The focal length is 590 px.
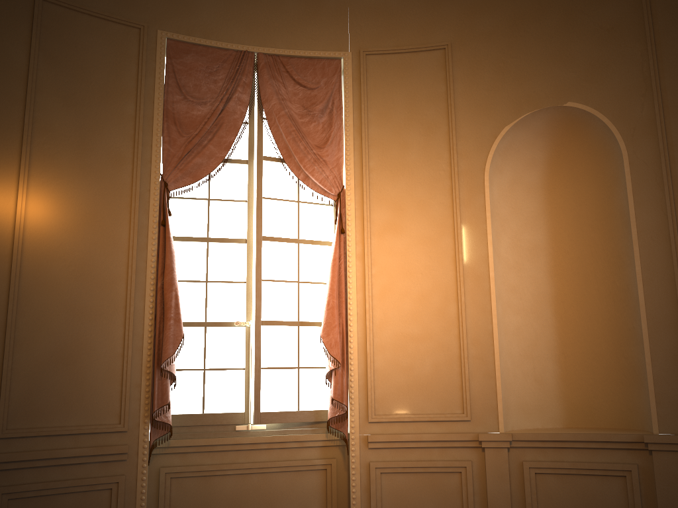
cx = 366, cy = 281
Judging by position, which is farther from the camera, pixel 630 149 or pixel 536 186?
pixel 536 186

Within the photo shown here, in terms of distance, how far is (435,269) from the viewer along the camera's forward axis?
4.21 meters

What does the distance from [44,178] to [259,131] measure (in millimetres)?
1502

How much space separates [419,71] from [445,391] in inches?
94.8

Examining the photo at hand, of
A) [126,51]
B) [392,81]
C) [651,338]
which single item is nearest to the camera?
[651,338]

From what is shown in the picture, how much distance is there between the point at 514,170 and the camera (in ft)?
14.8

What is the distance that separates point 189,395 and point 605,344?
295cm

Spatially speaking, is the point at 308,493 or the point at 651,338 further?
the point at 308,493

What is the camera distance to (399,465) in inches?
156

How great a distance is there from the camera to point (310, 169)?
4.31 meters

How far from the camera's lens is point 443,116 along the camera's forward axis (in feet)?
14.4

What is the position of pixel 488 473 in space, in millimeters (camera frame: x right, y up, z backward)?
(802, -1267, -3855)

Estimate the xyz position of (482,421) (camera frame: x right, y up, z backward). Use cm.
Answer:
(79, -95, -397)

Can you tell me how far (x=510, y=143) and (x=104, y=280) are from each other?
3.01 meters

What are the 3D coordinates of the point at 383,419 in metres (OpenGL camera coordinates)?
(0.12, -0.95, -4.03)

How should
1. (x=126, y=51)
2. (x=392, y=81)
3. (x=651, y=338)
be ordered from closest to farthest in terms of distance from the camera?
(x=651, y=338) → (x=126, y=51) → (x=392, y=81)

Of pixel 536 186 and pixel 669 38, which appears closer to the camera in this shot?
pixel 669 38

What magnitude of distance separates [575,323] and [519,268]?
1.87 feet

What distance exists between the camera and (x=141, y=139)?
4.01m

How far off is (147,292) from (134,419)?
0.82m

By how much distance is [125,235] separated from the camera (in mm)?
3875

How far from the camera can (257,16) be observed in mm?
4504

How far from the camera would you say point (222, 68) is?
4366mm
